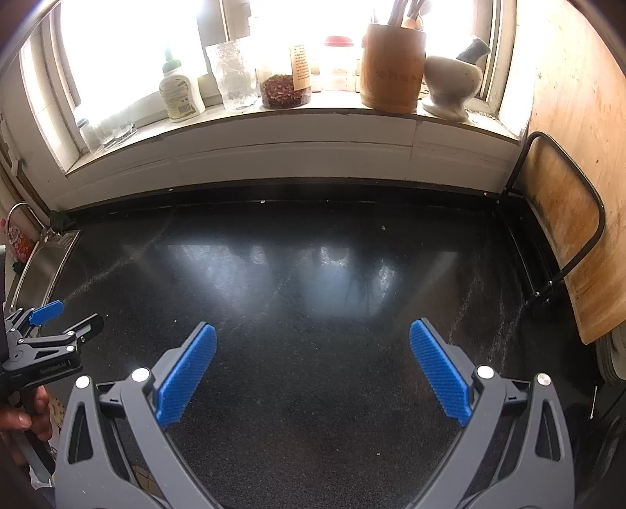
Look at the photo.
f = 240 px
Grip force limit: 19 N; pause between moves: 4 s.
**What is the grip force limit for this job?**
19 N

**which is deeper the surface at <283, 197> or the surface at <340, 351>**
surface at <283, 197>

**How far into the scene is the bottle at <179, 93>, counting from the camera, in inches?**
11.6

**Which is closest to the camera between the wooden utensil holder at <391, 65> and the surface at <402, 272>?**
wooden utensil holder at <391, 65>

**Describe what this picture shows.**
A gripper with blue pads is held over an empty dark kitchen counter, with containers lined up on a bright windowsill behind it and part of a sink at the left.

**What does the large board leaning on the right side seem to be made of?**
It seems to be made of wood.

**How far away from the viewer does the surface at <474, 362> sit, in inches?**
9.8

